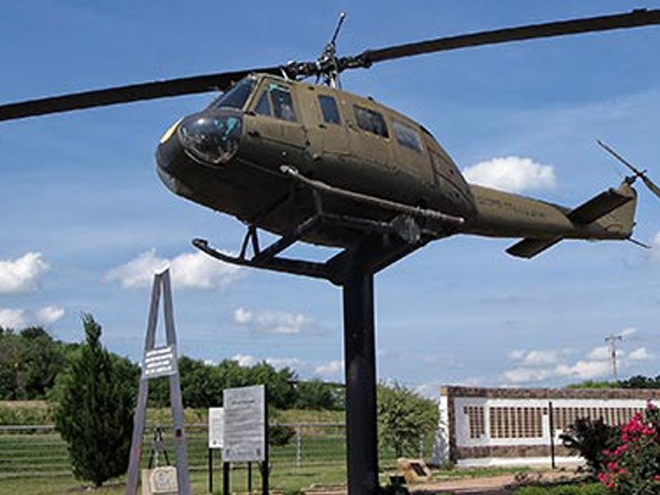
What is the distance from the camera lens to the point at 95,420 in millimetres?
20652

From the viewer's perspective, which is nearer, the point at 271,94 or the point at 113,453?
the point at 271,94

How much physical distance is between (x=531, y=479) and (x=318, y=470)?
265 inches

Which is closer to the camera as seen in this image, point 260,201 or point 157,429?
point 260,201

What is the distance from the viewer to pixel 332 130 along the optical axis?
11.2 metres

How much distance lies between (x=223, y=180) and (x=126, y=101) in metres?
1.47

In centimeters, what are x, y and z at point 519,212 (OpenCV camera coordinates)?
(276, -51, 1455)

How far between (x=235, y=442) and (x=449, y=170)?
5109 mm

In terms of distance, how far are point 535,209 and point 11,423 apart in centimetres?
3471

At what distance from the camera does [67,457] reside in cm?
2905

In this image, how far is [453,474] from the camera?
2343cm

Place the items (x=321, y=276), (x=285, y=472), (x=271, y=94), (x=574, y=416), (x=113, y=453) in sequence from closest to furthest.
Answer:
(x=271, y=94) → (x=321, y=276) → (x=113, y=453) → (x=285, y=472) → (x=574, y=416)

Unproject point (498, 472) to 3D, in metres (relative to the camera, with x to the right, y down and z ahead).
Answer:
(4.04, 5.41, 24.02)

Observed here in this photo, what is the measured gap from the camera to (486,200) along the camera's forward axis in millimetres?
13978

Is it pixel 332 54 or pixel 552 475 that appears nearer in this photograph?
pixel 332 54

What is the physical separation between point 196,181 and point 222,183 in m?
0.28

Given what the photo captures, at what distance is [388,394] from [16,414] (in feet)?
78.2

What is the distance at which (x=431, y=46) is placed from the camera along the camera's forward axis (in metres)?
11.3

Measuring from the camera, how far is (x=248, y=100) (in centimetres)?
1080

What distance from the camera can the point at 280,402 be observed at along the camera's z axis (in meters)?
63.2

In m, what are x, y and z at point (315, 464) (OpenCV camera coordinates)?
(-0.42, 6.36, 29.72)

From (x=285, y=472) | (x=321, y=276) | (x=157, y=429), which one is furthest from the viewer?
(x=285, y=472)

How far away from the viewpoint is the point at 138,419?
14.0 meters
